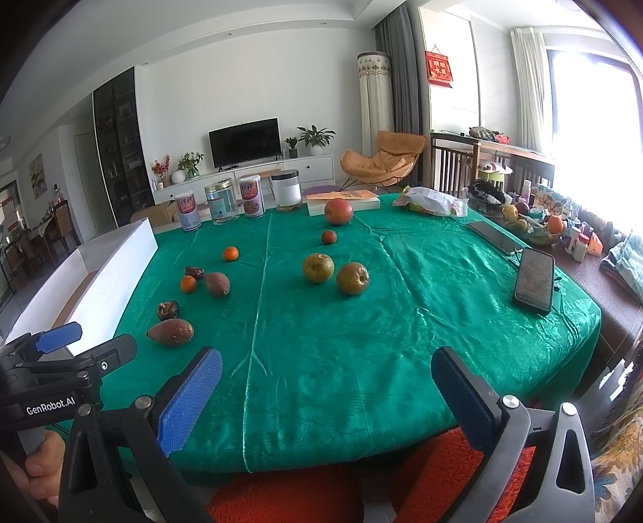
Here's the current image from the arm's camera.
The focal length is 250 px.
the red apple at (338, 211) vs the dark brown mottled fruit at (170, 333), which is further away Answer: the red apple
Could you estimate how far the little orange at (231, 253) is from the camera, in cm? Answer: 48.6 centimeters
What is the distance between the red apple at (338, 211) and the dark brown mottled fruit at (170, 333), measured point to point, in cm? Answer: 43.6 centimeters
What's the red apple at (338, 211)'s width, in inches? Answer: 2.6 inches
